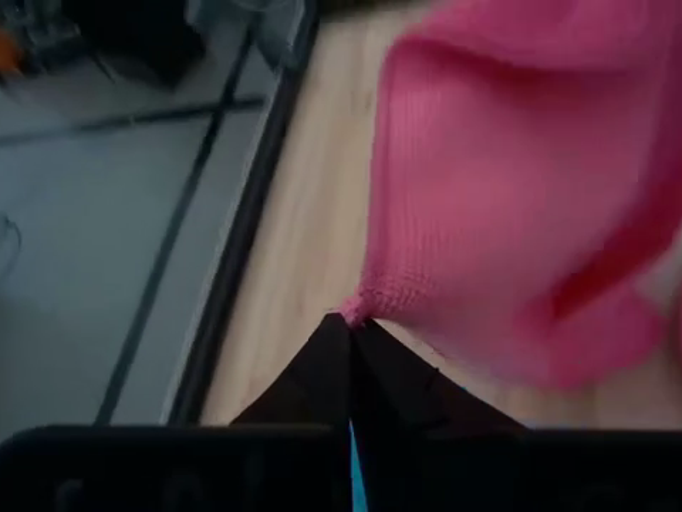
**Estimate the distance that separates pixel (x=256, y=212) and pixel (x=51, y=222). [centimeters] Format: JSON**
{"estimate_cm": 207.6}

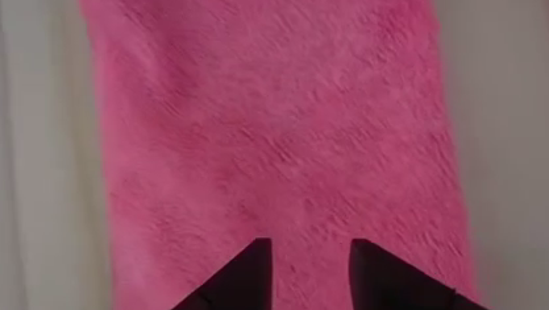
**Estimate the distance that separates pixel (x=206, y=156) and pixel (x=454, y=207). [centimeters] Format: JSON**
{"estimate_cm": 8.5}

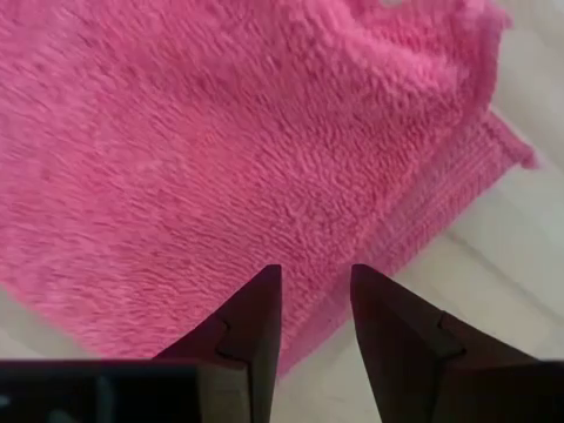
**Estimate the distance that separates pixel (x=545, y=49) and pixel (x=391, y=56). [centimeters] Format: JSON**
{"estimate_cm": 5.3}

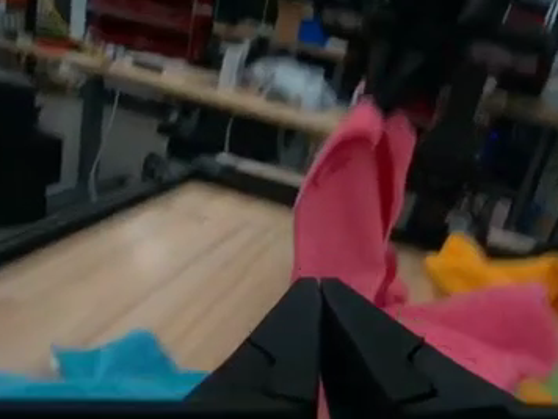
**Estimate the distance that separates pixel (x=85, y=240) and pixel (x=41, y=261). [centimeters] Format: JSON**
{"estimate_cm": 6.3}

